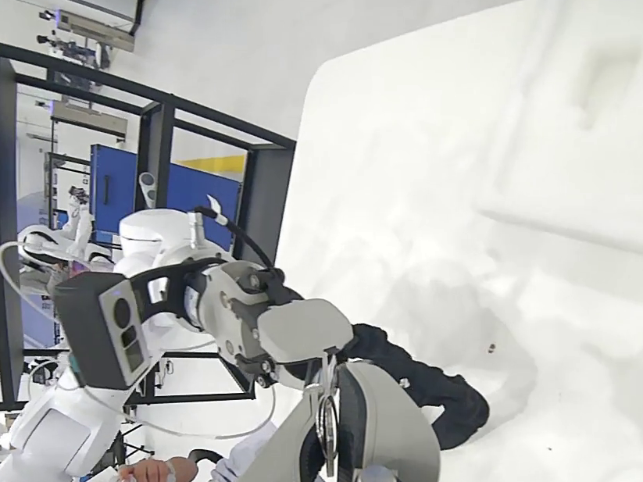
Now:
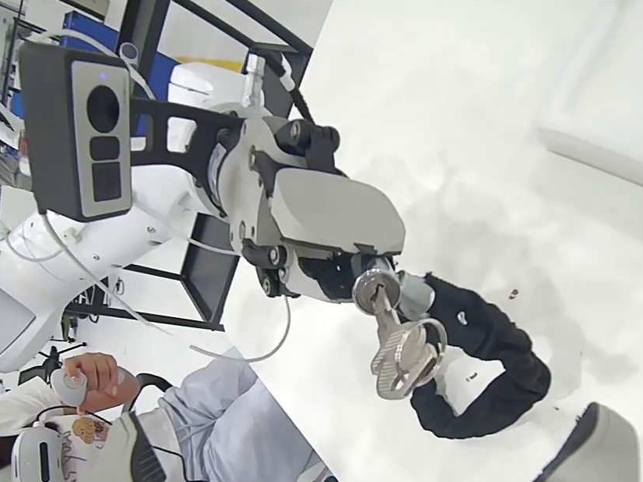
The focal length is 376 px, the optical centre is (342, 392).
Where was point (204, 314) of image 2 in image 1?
[243, 385]
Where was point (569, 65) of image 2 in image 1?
[491, 150]
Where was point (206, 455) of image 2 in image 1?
out of view
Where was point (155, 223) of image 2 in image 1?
[178, 344]
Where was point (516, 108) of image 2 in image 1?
[461, 186]
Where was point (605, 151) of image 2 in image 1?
[533, 219]
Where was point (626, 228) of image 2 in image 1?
[573, 276]
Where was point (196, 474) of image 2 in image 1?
out of view
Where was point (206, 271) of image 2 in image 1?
hidden
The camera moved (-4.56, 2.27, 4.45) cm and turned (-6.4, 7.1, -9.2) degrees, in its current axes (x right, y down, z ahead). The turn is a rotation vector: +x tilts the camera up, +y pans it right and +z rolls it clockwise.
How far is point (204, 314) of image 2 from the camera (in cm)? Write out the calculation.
Match in image 1: (243, 385)
Lens distortion: small
Without the rotation = (243, 385) rotated by (6.4, -7.1, 9.2) degrees = (196, 321)
Parallax in x = 196 - 204 = -8 px, too small to triangulate
Depth ≈ 122.3 cm
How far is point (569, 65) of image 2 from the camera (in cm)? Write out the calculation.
Match in image 1: (491, 150)
Lens distortion: too large to triangulate
Depth ≈ 25.5 cm
